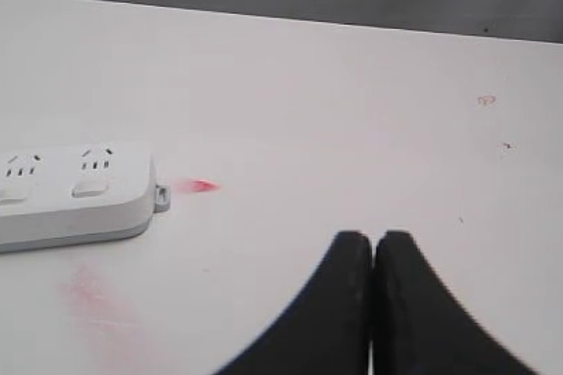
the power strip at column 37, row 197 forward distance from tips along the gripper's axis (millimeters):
250
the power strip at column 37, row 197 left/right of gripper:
left
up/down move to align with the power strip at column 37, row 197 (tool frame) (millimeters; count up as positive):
-100
